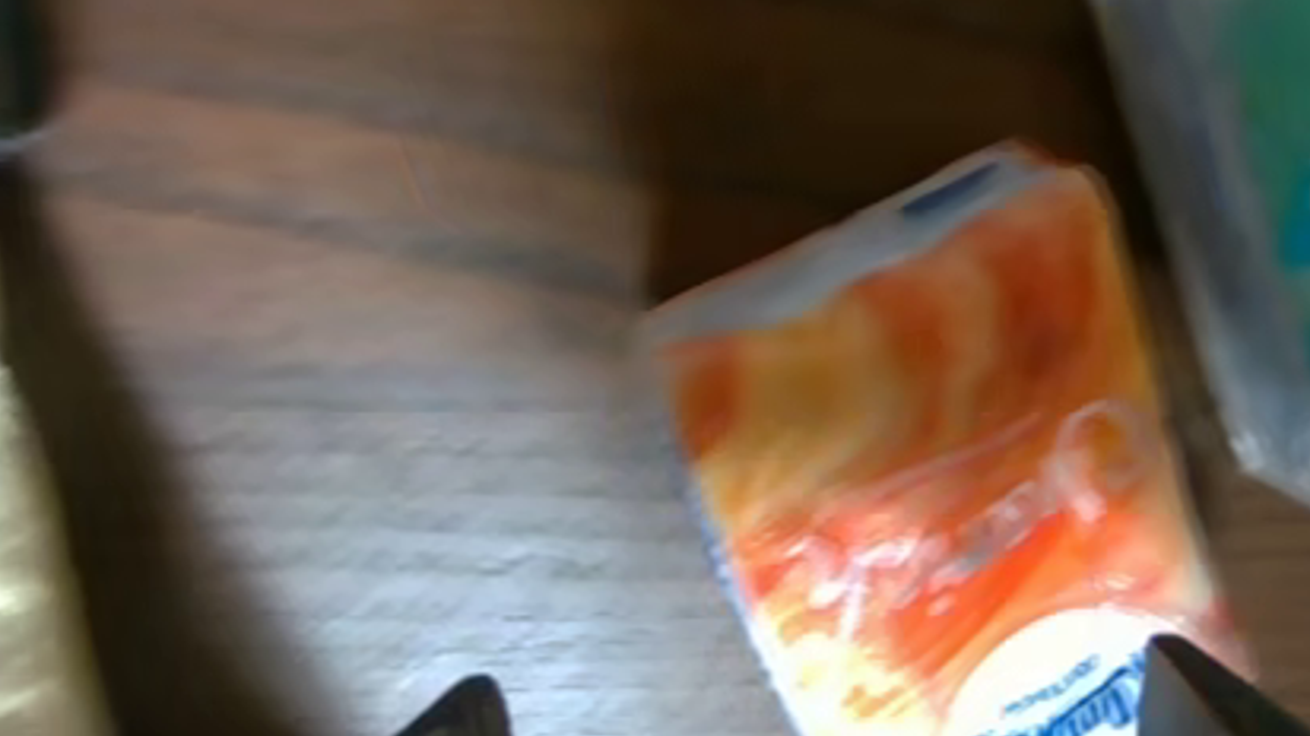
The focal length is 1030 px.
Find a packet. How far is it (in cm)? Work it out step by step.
Location: (911, 379)
Edges: (730, 589), (1163, 415)
Size in pixels = sqrt((1163 - 730)^2 + (589 - 415)^2) = 467 px
Actual size ≈ 4.9 cm
Distance from the camera = focal length * actual size / size in pixels = 1030 * 4.9 / 467 = 10.8 cm
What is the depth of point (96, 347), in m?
0.127
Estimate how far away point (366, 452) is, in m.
0.134
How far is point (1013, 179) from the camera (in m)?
0.108
